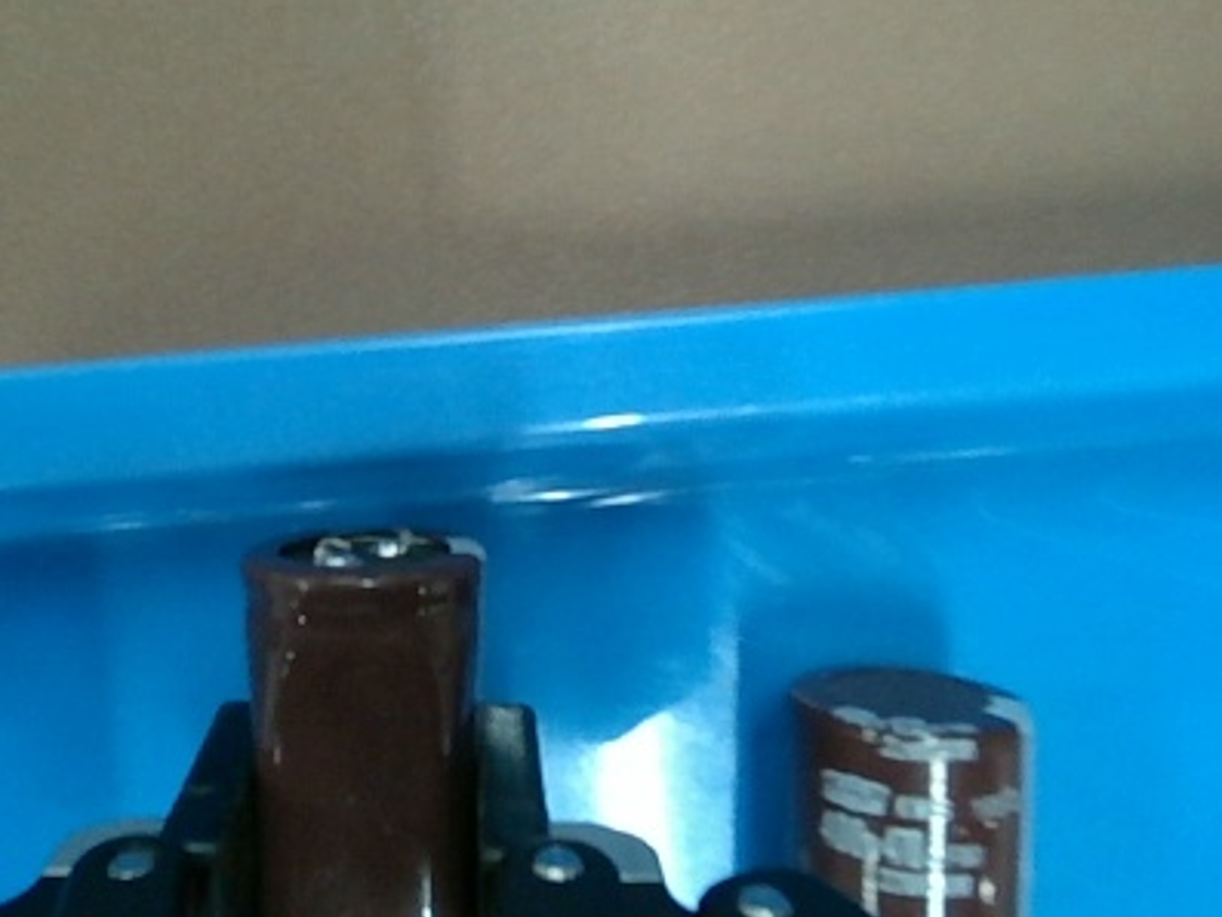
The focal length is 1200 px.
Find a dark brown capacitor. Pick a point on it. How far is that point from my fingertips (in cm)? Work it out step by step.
Where the fingertips would meet: at (372, 821), depth ~ 16.4 cm
Dark brown capacitor: at (358, 616), depth ~ 13.2 cm
Ahead = object depth - fingertip depth = 13.2 - 16.4 = -3.2 cm
Right of the fingertips ~ 0.1 cm
Down from the fingertips ~ -3.5 cm
Total distance = sqrt(ahead**2 + right**2 + down**2) = sqrt((-3.2)**2 + 0.1**2 + (-3.5)**2) = 4.7 cm
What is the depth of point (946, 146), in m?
0.166
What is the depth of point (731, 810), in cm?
16.8
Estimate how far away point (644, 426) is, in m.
0.134
